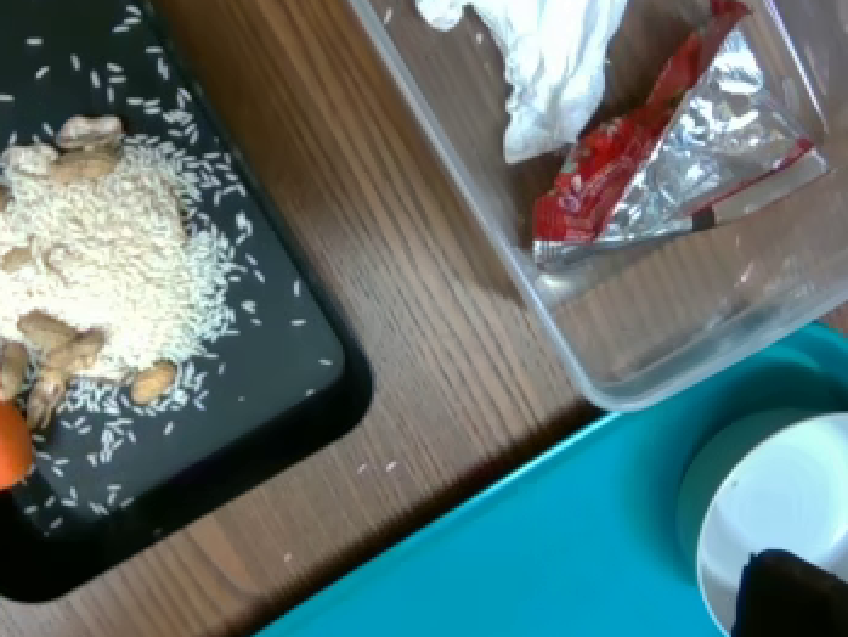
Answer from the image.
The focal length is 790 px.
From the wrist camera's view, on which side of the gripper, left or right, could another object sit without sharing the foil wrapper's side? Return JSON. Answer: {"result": "left"}
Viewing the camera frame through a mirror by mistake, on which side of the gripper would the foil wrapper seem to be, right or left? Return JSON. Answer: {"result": "left"}
